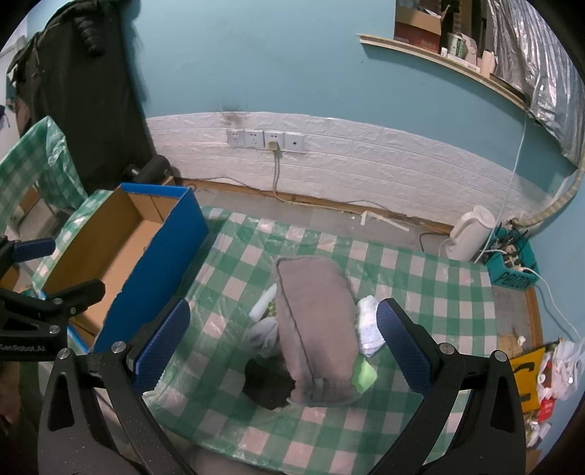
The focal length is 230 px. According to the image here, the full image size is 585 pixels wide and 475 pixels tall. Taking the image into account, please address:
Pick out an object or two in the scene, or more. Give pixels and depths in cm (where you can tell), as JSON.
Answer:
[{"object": "grey cushion", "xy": [314, 329], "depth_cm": 25.3}, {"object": "white kettle", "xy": [470, 234], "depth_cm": 64.7}, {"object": "pale grey cloth", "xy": [265, 334], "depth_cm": 27.2}, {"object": "black cloth", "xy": [267, 384], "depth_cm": 23.5}, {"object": "white cloth", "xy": [369, 325], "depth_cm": 27.6}, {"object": "teal basket", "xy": [512, 263]}]

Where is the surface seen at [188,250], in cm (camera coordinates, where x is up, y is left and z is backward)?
(-2.4, 16.7, -37.4)

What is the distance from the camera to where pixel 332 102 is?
65.7cm

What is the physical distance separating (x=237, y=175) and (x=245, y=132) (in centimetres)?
24.0

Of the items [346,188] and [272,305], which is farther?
[346,188]

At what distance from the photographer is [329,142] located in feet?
2.558

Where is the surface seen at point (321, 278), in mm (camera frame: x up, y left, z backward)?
(-54, -50, -290)

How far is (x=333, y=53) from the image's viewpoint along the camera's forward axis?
520 millimetres

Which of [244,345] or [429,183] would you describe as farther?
[429,183]

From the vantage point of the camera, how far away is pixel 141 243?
1.410ft

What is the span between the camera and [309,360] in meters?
0.231

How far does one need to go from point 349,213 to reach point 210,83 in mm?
809

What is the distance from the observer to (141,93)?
0.773 meters

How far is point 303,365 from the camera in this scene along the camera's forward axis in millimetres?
230

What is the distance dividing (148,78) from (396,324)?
3.911ft

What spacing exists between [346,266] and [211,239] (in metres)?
0.252

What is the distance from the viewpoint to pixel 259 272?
1.232 ft

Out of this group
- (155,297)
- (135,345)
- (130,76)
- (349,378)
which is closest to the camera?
(135,345)
